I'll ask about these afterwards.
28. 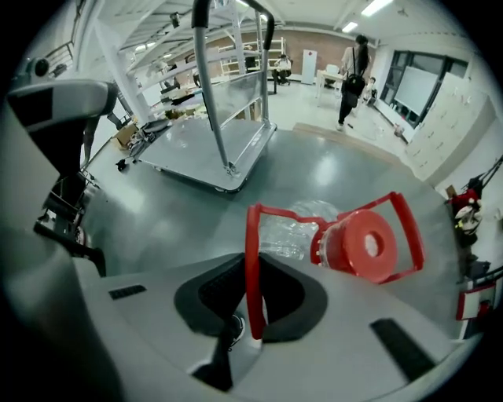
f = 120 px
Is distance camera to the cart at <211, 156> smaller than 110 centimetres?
Yep.

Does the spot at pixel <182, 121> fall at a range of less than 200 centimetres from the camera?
Yep.

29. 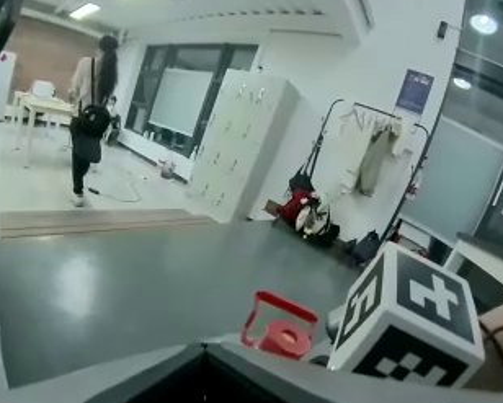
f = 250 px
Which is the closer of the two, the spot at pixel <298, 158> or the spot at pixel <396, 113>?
The spot at pixel <396, 113>.

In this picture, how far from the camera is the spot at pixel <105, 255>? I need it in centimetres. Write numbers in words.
Ninety-eight centimetres.

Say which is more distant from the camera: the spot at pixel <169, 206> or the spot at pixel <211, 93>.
The spot at pixel <211, 93>.

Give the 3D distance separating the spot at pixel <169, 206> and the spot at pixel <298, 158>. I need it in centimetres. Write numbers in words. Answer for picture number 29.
One hundred sixty-six centimetres.

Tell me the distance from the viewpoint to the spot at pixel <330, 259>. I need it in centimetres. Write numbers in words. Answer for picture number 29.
Two hundred twenty-seven centimetres.

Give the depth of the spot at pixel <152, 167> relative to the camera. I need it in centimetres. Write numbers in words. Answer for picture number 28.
One hundred one centimetres.

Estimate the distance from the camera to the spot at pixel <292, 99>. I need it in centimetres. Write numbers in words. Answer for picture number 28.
Two hundred forty-two centimetres.

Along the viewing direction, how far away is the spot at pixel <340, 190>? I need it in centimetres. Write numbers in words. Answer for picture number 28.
Sixty-five centimetres.

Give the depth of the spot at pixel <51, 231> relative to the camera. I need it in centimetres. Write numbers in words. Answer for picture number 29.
One hundred twenty-one centimetres.

